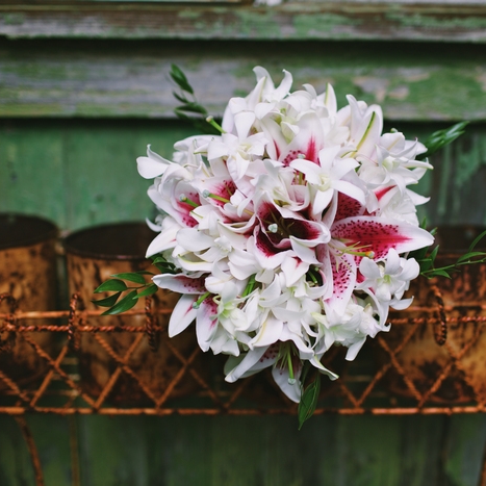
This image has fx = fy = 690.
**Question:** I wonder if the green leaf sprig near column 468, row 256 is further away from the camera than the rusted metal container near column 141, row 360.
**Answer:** No.

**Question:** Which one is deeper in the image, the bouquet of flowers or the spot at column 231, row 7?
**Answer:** I'd go with the spot at column 231, row 7.

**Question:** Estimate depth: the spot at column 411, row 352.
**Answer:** The spot at column 411, row 352 sits about 788mm away.

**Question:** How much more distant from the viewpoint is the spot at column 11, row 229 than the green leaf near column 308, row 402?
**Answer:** Just about 268mm.

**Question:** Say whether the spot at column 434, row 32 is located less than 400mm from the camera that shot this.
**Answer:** No.

